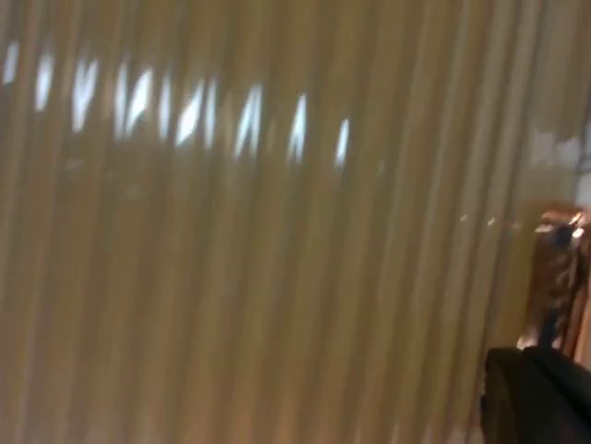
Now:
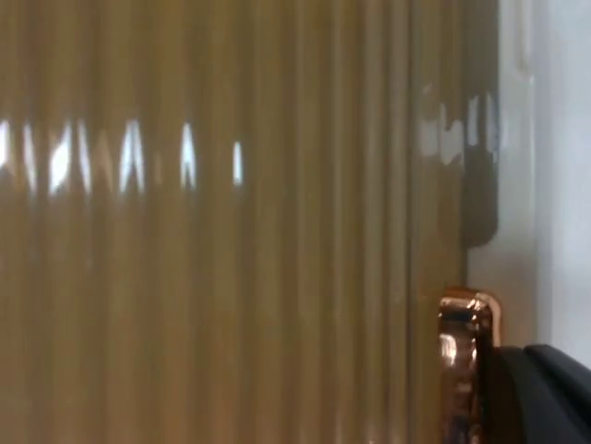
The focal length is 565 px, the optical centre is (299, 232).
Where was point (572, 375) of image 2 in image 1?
on the gripper
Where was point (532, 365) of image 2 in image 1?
on the gripper
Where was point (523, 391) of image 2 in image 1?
on the gripper
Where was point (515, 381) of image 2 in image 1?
on the gripper
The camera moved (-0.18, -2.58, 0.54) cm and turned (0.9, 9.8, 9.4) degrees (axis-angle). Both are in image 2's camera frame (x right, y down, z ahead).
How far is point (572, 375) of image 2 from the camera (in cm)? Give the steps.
Match in image 1: it moves with the camera, so can't triangulate
Depth by eye ≈ 10.2 cm
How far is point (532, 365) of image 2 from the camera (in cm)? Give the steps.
Match in image 1: it moves with the camera, so can't triangulate
Depth by eye ≈ 10.7 cm
